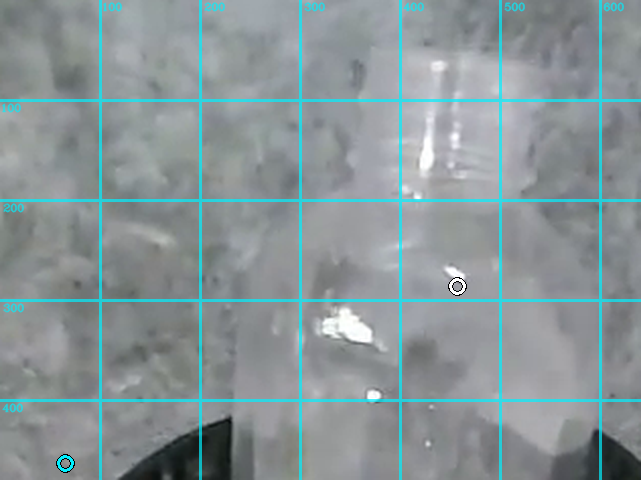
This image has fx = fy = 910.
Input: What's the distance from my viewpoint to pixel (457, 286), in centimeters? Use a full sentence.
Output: The depth at pixel (457, 286) is 11.6cm.
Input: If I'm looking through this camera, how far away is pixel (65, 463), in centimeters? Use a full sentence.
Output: In this image, the depth of pixel (65, 463) is roughly 13.0cm.
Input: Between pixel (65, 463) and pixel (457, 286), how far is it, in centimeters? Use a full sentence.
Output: The estimated distance from pixel (65, 463) to pixel (457, 286) is 6.1cm.
